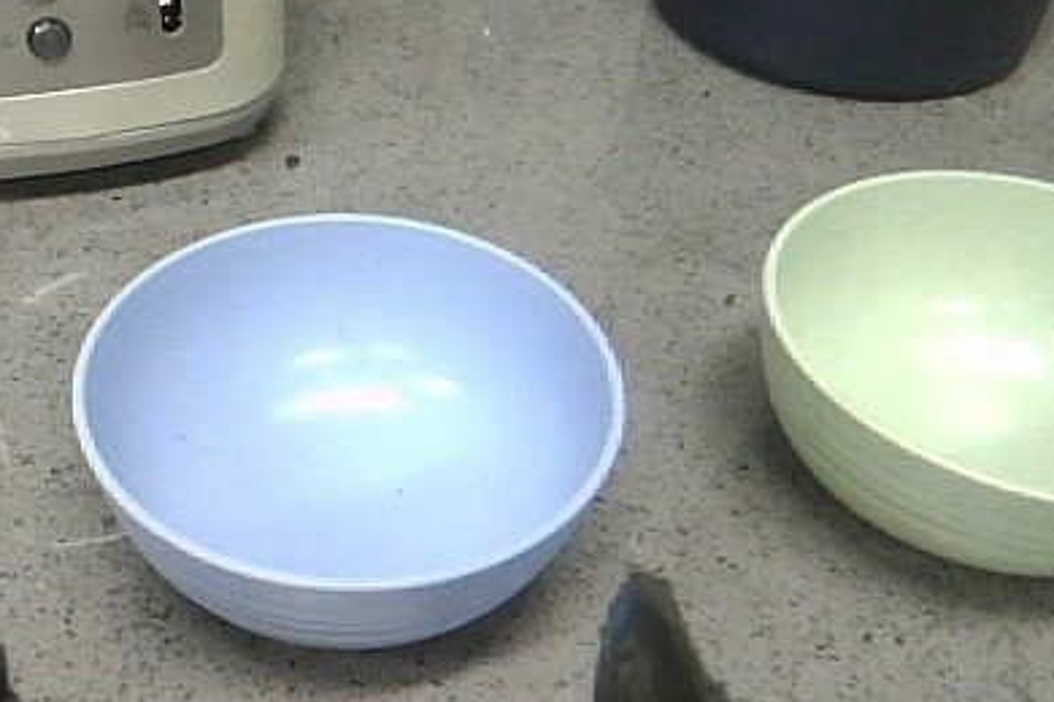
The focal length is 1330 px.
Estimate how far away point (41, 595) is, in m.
0.34
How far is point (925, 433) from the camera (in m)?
0.38
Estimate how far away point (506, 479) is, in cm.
35.4
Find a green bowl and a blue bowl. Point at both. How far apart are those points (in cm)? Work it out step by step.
Green bowl: at (982, 336), depth: about 38.6 cm
Blue bowl: at (347, 417), depth: about 37.7 cm
Gap in the image plane: about 18.4 cm
Depth gap = 38.6 - 37.7 = 0.9 cm
Straight-line distance = sqrt(gap in the image plane^2 + depth gap^2) = sqrt(18.4^2 + 0.9^2) = 18.4 cm
